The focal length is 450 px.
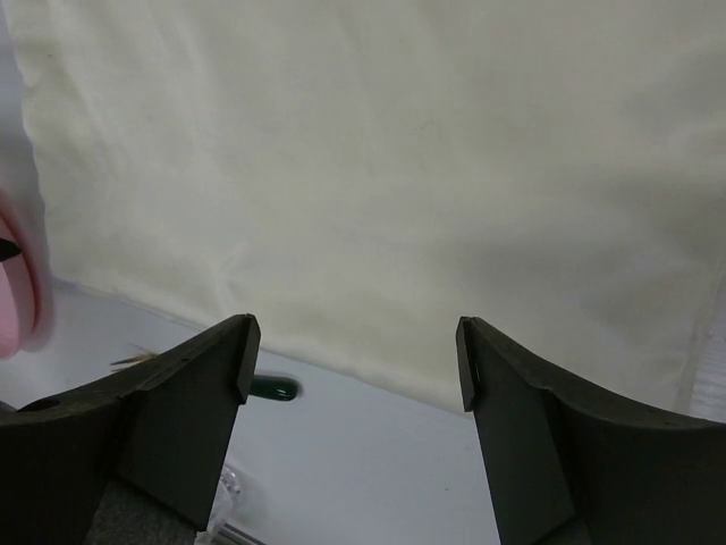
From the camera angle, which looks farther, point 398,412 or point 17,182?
point 17,182

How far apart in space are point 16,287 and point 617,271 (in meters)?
0.51

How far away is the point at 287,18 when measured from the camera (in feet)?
0.76

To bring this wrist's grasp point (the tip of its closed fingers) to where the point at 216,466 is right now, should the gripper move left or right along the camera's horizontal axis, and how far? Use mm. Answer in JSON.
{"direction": "left", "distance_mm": 37}

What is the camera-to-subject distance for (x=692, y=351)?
0.629ft

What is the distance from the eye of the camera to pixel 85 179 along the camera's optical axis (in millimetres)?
352

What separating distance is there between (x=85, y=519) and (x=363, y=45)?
8.42 inches

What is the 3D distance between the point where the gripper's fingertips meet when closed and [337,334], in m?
0.13

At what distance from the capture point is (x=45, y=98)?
1.150 feet

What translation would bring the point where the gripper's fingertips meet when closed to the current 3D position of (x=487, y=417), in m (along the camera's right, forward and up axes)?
(0.037, -0.028, -0.021)

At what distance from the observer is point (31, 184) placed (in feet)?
1.32

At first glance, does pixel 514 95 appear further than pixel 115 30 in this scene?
No

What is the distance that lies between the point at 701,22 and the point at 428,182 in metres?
0.12

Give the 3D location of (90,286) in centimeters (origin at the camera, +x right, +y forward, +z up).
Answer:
(-25.0, 38.9, -1.5)

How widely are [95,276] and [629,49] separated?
15.98 inches

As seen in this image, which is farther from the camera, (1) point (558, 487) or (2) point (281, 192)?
(2) point (281, 192)

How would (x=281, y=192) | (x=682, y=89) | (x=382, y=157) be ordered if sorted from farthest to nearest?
(x=281, y=192), (x=382, y=157), (x=682, y=89)

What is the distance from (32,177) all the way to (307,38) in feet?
1.06

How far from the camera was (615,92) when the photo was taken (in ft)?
0.58

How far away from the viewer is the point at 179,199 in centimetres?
30.7

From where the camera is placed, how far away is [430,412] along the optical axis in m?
0.27

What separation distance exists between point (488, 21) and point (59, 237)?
0.39 metres

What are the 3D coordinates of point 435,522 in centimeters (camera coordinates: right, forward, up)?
(4.1, 29.1, -16.7)

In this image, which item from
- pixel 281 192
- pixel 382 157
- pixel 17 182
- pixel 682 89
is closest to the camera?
pixel 682 89

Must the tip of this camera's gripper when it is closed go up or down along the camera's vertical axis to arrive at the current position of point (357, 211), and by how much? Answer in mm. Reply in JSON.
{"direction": "up", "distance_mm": 51}

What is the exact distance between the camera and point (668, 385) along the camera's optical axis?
0.655 ft

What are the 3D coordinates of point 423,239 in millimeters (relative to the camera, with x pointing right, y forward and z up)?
(26, 232, 16)
